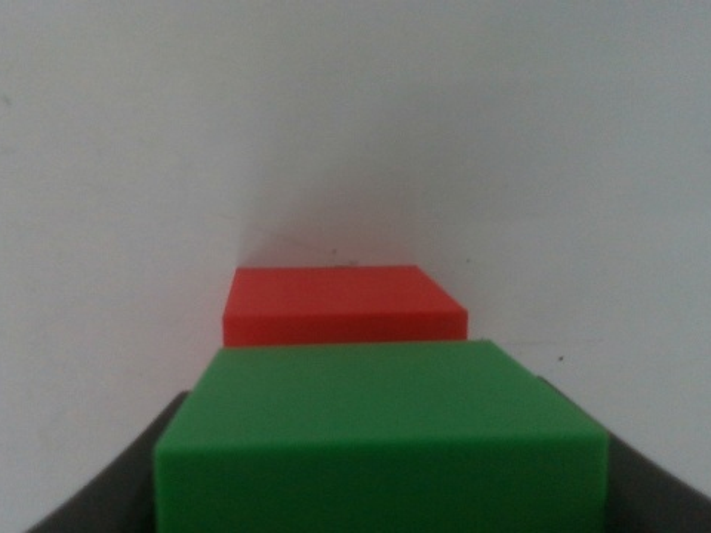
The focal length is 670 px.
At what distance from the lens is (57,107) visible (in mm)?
164

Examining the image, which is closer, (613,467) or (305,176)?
(613,467)

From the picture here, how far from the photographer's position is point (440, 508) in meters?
0.09

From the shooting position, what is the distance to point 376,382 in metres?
0.11

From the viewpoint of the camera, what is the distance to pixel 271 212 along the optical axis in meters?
0.17

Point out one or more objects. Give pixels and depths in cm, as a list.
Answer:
- red cube [345,305]: 14.7 cm
- green cube [378,431]: 8.7 cm

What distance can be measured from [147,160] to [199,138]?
14 millimetres

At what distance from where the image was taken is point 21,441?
17.7cm

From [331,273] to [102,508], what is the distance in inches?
3.95

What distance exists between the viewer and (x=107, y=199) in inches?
6.63

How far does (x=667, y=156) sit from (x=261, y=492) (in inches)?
5.88

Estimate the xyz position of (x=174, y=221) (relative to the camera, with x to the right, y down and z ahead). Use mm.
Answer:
(-46, -12, 171)

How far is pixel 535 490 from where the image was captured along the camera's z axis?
0.09 m

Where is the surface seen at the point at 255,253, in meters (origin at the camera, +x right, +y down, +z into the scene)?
(-0.026, -0.003, 0.175)

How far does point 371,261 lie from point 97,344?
0.07 m

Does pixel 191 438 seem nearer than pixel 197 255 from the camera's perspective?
Yes

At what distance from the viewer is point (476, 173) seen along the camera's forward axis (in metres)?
0.18

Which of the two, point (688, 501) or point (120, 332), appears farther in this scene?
point (120, 332)
